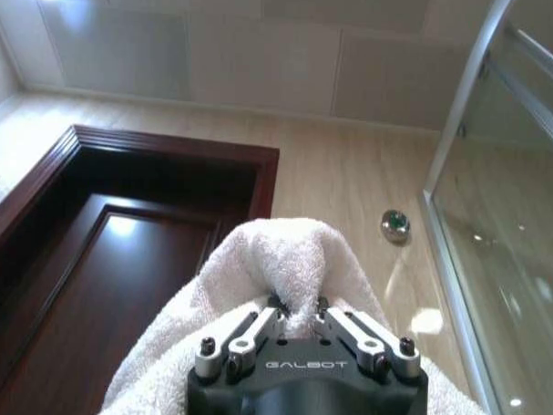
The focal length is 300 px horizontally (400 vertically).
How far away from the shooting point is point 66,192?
1087 mm

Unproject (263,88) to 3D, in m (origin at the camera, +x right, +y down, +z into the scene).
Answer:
(-0.054, -0.383, 1.262)

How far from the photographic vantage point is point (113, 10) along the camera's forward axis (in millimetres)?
1184

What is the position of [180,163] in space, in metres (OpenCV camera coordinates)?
(-0.362, -0.125, 1.122)

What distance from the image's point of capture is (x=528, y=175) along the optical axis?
0.643m

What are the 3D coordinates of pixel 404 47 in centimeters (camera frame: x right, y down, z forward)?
(49.0, -45.6, 111.1)

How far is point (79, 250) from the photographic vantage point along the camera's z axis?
995 mm

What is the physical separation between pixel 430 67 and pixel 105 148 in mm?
1275

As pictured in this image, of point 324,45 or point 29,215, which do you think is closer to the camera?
point 29,215

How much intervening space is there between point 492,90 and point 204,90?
3.440 feet

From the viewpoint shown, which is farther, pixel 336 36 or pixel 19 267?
pixel 336 36

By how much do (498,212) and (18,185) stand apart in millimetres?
1451

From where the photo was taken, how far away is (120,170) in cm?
115.9

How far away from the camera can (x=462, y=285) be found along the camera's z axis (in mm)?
787

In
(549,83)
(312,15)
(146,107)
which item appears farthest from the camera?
(146,107)

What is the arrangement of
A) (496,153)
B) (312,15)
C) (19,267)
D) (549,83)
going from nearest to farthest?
(549,83) → (496,153) → (19,267) → (312,15)

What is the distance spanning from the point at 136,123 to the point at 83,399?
82.6 cm

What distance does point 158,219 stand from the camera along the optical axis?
3.565ft

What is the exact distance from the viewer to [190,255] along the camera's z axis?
995 millimetres

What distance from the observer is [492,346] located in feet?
2.263

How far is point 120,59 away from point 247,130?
1.973 ft

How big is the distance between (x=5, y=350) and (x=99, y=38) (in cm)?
93.5

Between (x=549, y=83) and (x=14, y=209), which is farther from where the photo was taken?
(x=14, y=209)
